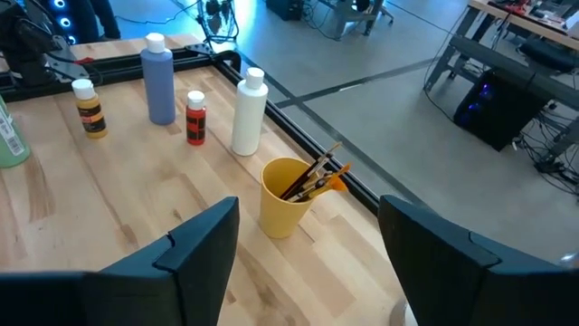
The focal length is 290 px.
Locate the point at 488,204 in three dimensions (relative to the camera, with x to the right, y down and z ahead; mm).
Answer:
(1298, 288, 1889)

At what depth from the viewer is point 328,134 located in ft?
6.715

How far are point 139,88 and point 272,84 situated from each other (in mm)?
1795

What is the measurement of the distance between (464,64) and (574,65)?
32.41 inches

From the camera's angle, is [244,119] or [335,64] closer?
[244,119]

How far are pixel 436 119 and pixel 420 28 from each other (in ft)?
7.587

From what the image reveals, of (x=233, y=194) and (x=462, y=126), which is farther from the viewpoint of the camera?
(x=462, y=126)

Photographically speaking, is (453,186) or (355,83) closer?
(453,186)

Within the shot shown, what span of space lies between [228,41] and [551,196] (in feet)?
9.269

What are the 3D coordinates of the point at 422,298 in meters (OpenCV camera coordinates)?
(0.037, 0.038, 0.080)

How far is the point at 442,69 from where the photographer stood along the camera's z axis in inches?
108.01

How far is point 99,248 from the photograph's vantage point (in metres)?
0.377

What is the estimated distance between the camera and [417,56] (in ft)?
11.144

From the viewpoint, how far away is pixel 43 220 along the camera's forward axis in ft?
1.271

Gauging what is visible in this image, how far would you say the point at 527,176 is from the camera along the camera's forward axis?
2.203 meters

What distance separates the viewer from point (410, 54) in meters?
3.401

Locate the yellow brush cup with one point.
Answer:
(285,196)

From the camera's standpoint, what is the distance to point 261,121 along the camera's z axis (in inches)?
20.06
